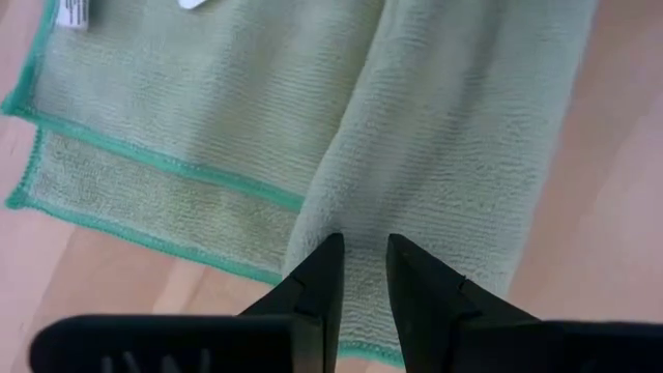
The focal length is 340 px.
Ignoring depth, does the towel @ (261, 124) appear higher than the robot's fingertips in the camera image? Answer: Yes.
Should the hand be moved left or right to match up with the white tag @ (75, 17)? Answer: Left.
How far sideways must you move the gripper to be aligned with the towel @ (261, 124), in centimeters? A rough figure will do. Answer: 4 centimeters left.
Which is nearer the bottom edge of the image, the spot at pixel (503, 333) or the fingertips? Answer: The spot at pixel (503, 333).
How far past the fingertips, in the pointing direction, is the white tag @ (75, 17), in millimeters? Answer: 55 millimeters.
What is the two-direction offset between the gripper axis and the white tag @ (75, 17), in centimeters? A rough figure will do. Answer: 12 centimeters left, 8 centimeters up.
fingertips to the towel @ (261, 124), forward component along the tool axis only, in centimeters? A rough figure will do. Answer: 4 centimeters.
